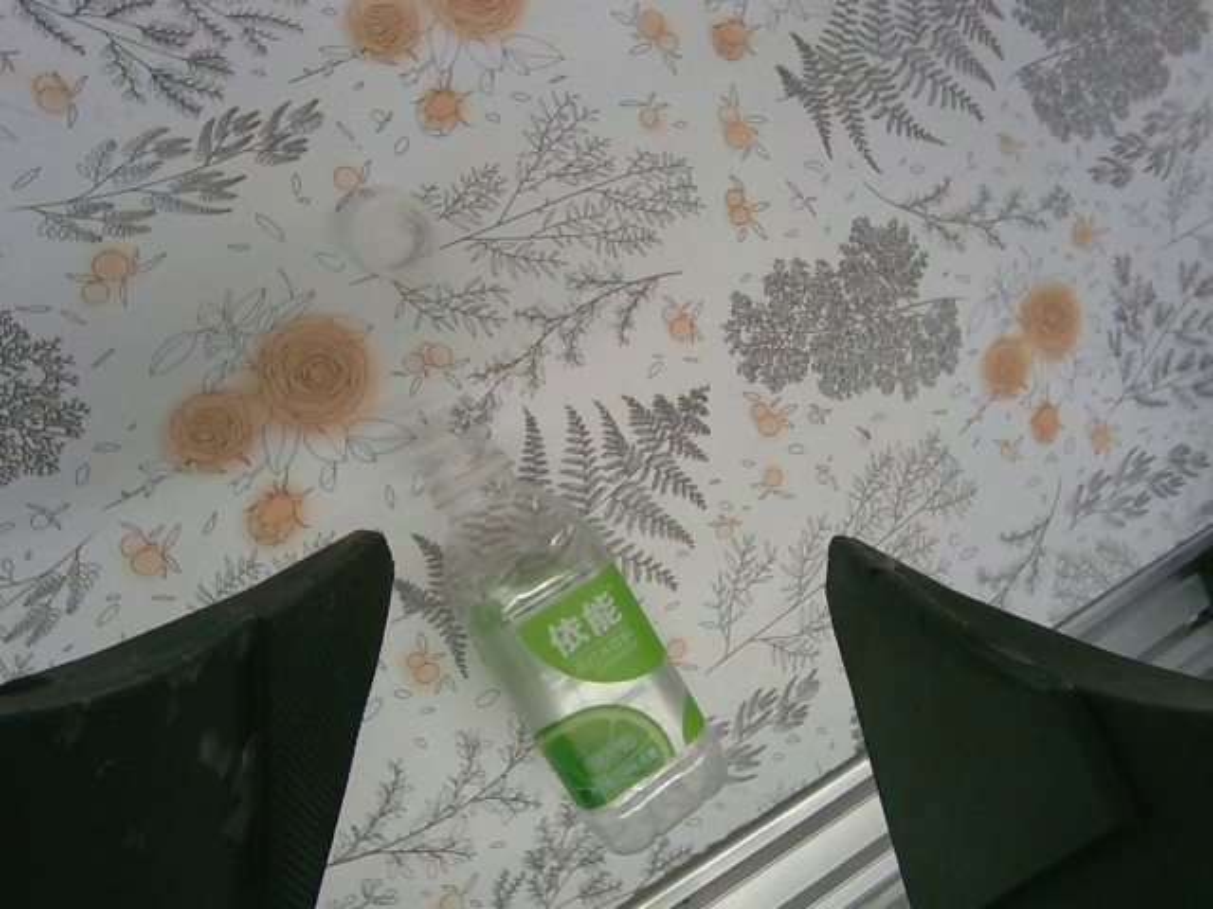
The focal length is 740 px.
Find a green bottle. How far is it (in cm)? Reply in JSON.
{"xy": [588, 694], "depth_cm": 25.3}
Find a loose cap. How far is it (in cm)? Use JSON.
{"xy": [385, 230], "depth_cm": 29.2}
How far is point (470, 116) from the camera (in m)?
0.30
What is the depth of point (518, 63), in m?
0.31
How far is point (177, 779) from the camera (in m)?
0.08
